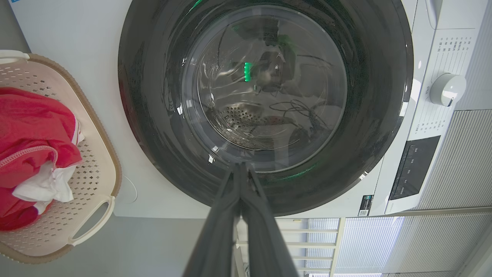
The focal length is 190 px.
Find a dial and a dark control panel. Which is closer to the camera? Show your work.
Dial: at (448, 89), depth ~ 27.8 cm
Dark control panel: at (413, 169), depth ~ 36.2 cm
Comparison: 27.8 < 36.2
Closer to the camera: dial
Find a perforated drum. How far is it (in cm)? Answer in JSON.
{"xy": [246, 119], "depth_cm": 37.6}
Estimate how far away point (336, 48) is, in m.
0.287
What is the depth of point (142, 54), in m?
0.272
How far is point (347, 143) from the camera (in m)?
0.324
